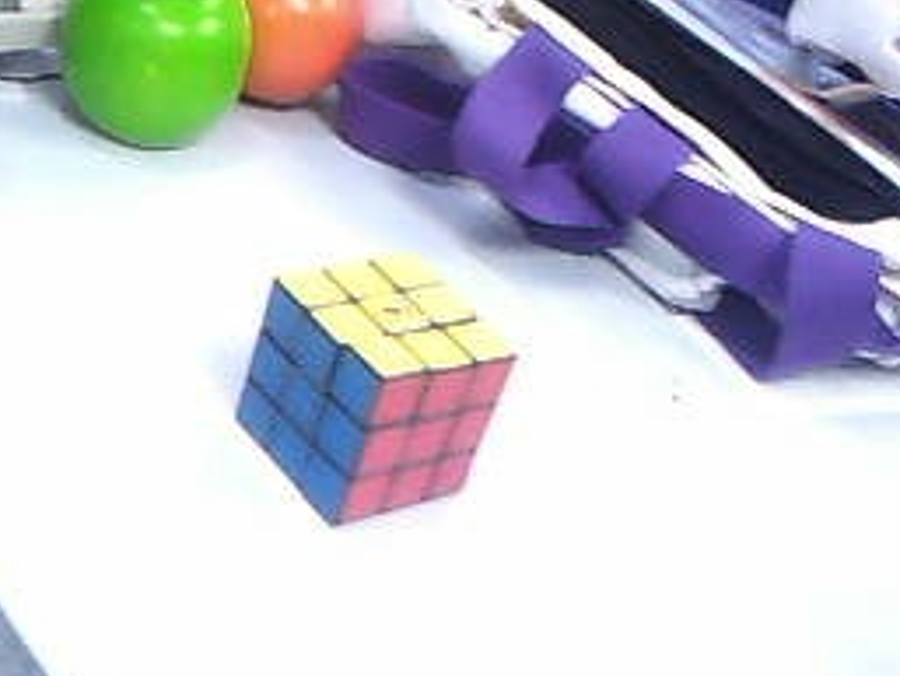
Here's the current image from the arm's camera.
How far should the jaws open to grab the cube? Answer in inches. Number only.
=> 3.5
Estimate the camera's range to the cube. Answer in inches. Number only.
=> 18.2
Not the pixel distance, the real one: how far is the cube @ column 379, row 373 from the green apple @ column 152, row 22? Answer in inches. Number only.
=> 8.9
